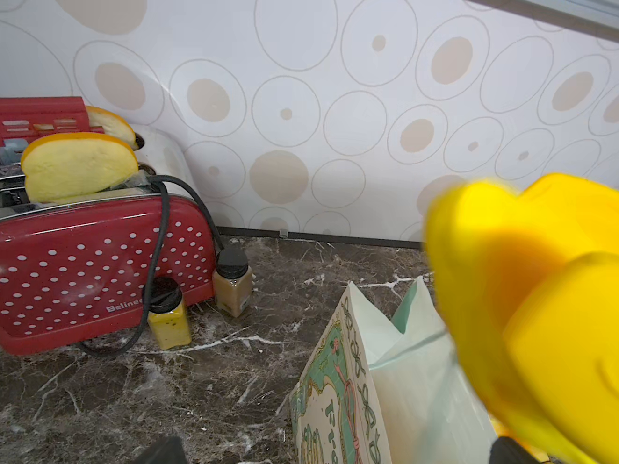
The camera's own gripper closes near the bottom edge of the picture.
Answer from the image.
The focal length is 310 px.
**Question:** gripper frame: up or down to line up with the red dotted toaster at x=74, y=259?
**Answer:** down

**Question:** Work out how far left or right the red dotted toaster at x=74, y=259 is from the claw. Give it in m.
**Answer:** 0.274 m left

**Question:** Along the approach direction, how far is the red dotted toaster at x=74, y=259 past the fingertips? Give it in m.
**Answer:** 0.241 m

